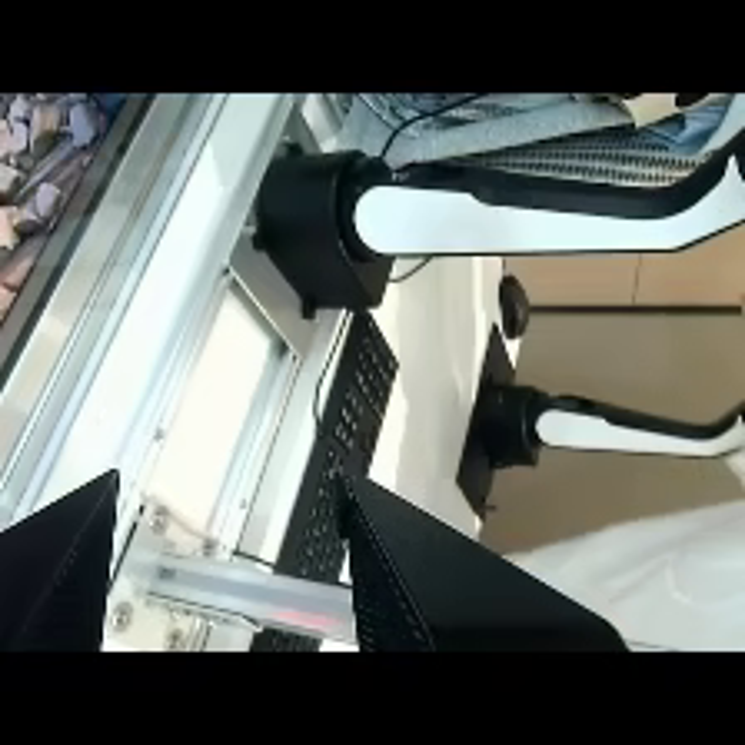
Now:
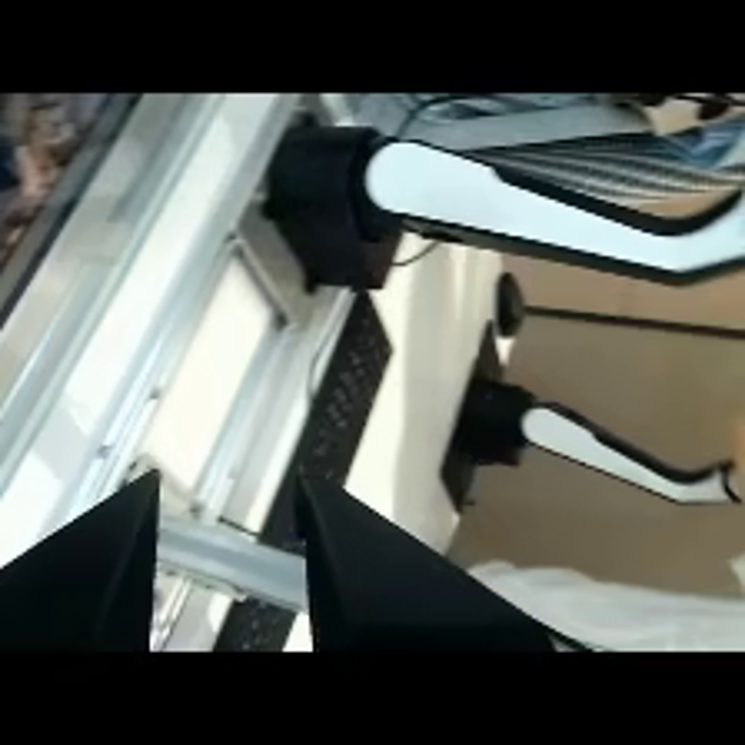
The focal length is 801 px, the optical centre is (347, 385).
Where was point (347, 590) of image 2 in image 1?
on the gripper
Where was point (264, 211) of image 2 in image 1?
[255, 242]
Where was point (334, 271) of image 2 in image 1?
[330, 293]
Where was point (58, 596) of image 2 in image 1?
on the gripper
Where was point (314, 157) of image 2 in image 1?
[301, 185]
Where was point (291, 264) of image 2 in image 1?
[287, 291]
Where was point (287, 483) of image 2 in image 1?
[301, 508]
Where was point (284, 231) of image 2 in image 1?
[277, 259]
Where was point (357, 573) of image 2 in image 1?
on the gripper
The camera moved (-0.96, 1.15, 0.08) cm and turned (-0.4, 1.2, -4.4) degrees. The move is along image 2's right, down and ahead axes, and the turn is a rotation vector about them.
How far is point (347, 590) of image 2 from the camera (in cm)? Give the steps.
Match in image 1: it moves with the camera, so can't triangulate
Estimated depth ~ 11.7 cm
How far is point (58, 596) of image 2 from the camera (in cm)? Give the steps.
Match in image 1: it moves with the camera, so can't triangulate
Estimated depth ~ 10.7 cm
